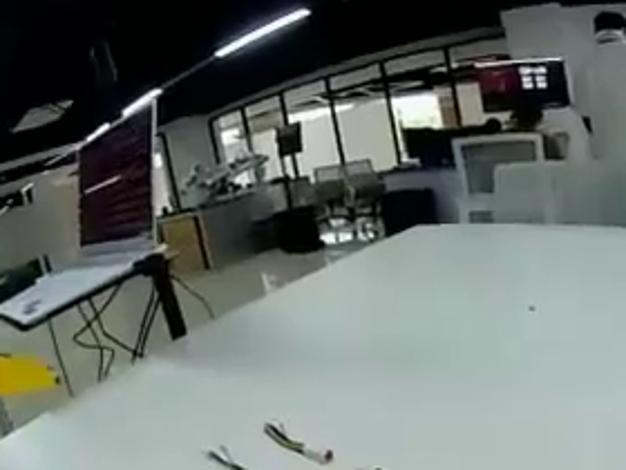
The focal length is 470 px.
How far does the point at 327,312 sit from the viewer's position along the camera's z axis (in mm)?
733

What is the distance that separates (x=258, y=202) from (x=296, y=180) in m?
0.595

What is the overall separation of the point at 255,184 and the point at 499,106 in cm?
337.8

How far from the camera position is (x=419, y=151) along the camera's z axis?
4922 mm

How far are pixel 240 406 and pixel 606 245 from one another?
79.2cm

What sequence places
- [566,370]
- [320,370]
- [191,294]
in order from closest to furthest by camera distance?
[566,370]
[320,370]
[191,294]

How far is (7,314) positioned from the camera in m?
0.639

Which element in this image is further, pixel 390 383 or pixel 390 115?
pixel 390 115

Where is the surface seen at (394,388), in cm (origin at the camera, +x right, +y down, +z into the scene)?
(8.3, 15.2, 45.2)

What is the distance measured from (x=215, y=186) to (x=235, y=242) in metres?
0.930

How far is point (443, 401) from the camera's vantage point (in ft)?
1.339

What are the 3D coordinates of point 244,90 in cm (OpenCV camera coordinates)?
(-91.5, -203.2, 631.0)

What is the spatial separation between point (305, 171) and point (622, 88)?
4.585 m

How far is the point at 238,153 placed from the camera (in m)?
6.443

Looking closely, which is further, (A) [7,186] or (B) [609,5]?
(A) [7,186]

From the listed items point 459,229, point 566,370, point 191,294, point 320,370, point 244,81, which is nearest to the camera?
point 566,370

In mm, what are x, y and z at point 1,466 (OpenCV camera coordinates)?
(-381, 250, 426)

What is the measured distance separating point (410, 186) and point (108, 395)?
14.114 feet

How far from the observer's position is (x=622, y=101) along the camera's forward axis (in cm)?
213.1

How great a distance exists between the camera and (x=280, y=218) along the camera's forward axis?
5.476m

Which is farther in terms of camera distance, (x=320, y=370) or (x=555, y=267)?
(x=555, y=267)

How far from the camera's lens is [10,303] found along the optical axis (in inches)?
28.14

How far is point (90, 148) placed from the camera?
2.963 feet
